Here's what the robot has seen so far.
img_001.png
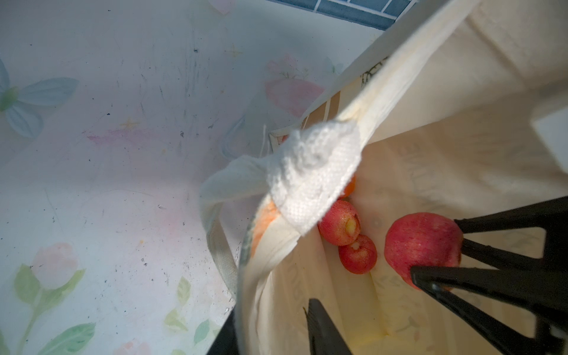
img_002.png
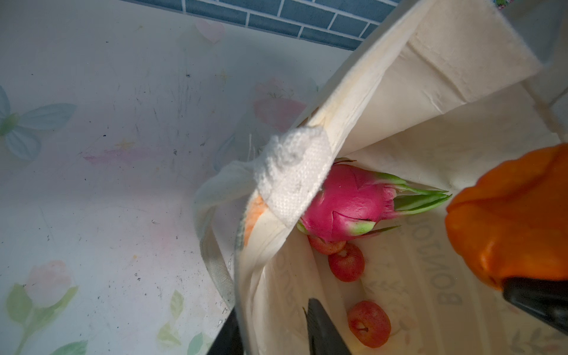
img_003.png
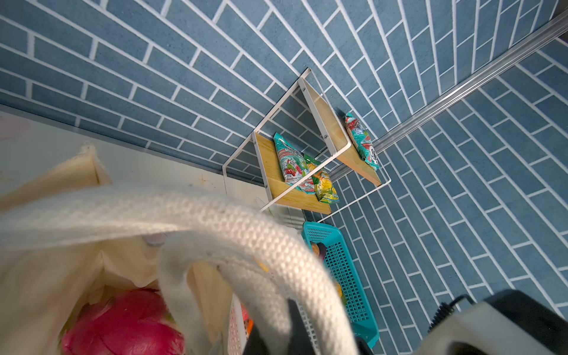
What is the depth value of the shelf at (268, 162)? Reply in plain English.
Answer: The camera is separated from the shelf at (268, 162) by 20.4 in.
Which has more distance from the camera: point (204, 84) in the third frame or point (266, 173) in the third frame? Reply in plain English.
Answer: As for point (266, 173) in the third frame and point (204, 84) in the third frame, the farther away is point (266, 173) in the third frame.
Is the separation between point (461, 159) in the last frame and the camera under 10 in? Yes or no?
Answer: No.
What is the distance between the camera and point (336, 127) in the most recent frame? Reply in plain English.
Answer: Relative to the camera, point (336, 127) in the most recent frame sits at a depth of 16.5 in.
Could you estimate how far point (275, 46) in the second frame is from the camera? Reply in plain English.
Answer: The camera depth at point (275, 46) in the second frame is 16.3 in.
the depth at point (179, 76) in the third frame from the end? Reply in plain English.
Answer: By my estimate, point (179, 76) in the third frame from the end is 11.8 in from the camera.
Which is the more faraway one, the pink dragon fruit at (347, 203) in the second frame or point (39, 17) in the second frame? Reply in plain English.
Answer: Comparing how far the pink dragon fruit at (347, 203) in the second frame and point (39, 17) in the second frame are from the camera, the farther is point (39, 17) in the second frame.
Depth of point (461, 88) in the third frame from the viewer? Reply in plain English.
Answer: Point (461, 88) in the third frame has a depth from the camera of 23.7 in.
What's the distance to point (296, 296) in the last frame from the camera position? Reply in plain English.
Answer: The camera is separated from point (296, 296) in the last frame by 2.7 in.
